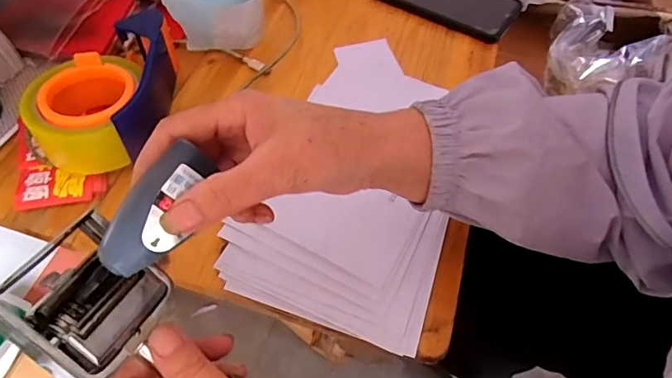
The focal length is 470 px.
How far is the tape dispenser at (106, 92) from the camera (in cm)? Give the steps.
Edges: (34, 154), (172, 62)
True size: about 14.6 cm
Apparent size = sqrt((172 - 34)^2 + (154 - 62)^2) = 166 px
Depth = focal length * true size / apparent size = 470 * 14.6 / 166 = 41.3 cm
